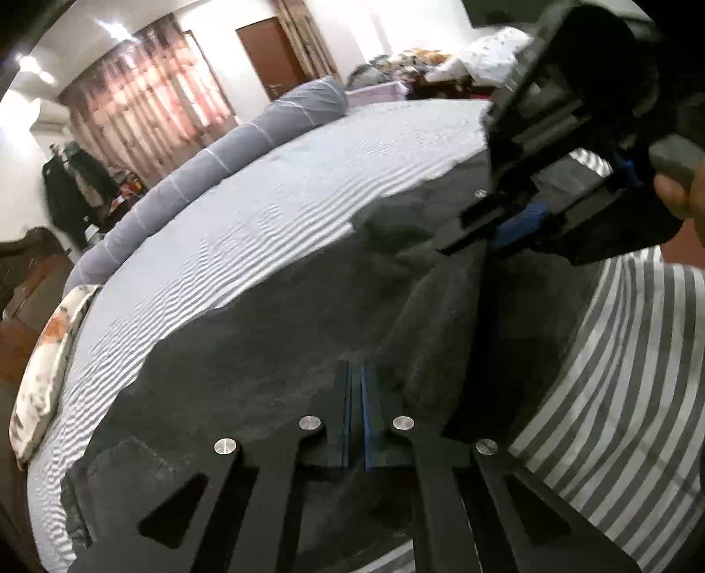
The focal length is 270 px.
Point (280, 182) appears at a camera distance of 51.2 centimetres.
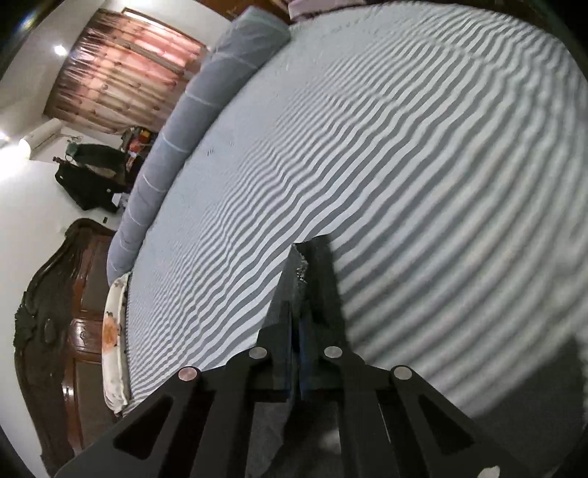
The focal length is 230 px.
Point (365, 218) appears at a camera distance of 18.8 centimetres.
